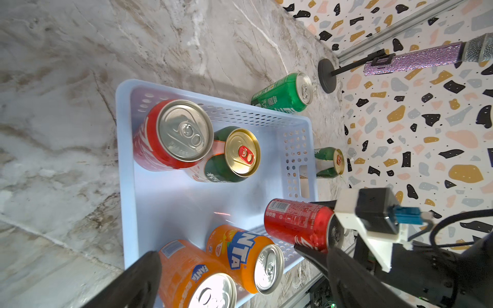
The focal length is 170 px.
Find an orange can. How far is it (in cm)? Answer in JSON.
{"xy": [249, 253], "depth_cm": 21.0}
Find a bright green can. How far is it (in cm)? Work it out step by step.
Pixel: (286, 96)
Endpoints: (275, 82), (292, 113)
Size in the image = √((292 − 275)² + (113 − 82)²) = 35 px
Physical size ≈ 6.0 cm
Depth = focal length × physical size ÷ size in the image = 170 × 6.0 ÷ 35 = 29.1 cm
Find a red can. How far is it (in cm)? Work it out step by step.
Pixel: (303, 223)
Endpoints: (264, 218), (343, 232)
Size in the image = √((343 − 264)² + (232 − 218)²) = 80 px
Physical size ≈ 11.6 cm
Depth = focal length × physical size ÷ size in the image = 170 × 11.6 ÷ 80 = 24.6 cm
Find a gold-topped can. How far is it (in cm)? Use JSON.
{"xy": [230, 163], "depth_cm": 19.0}
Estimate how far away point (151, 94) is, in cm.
17.9
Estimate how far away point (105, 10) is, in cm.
22.1
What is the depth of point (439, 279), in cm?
17.7
